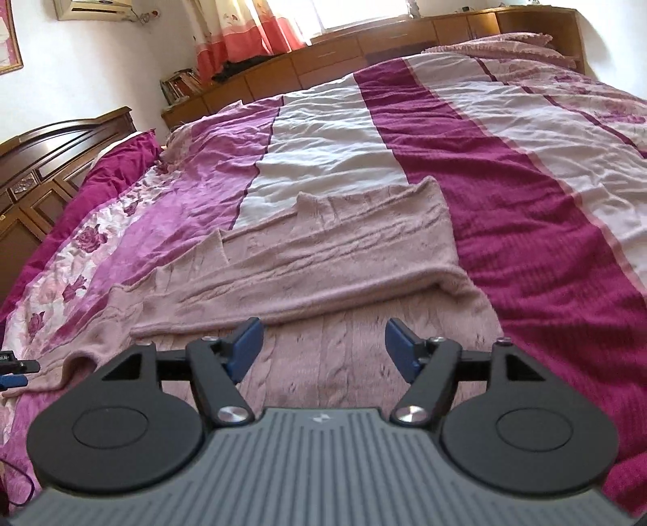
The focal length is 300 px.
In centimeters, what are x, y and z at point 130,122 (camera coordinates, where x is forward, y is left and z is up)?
(172.6, 140.6, 94.6)

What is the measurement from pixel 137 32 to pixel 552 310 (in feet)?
10.896

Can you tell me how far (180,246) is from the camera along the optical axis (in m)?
0.512

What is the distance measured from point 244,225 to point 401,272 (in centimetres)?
32.0

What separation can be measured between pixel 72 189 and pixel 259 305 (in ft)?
4.777

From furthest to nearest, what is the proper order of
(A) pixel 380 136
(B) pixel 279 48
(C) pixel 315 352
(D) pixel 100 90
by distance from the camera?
1. (B) pixel 279 48
2. (D) pixel 100 90
3. (A) pixel 380 136
4. (C) pixel 315 352

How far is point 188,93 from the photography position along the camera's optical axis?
7.472 feet

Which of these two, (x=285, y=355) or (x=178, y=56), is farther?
(x=178, y=56)

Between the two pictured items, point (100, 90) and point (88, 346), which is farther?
point (100, 90)

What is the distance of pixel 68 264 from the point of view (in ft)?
2.150

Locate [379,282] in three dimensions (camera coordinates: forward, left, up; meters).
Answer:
(0.257, -0.049, -0.026)

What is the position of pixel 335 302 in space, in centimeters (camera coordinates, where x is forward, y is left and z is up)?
(26.6, -1.2, -4.4)

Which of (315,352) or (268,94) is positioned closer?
(315,352)

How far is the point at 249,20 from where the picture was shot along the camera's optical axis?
76.76 inches

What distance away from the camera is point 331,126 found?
0.688 metres

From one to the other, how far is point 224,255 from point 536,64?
40.33 inches

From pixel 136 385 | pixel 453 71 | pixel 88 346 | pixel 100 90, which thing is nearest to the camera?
pixel 136 385

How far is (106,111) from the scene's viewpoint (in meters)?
1.537

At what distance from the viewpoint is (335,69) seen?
6.647 ft

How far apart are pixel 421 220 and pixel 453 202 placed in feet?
0.194

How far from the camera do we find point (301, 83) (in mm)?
2088

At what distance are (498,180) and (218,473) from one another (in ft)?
1.293

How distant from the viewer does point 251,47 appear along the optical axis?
205.5 centimetres
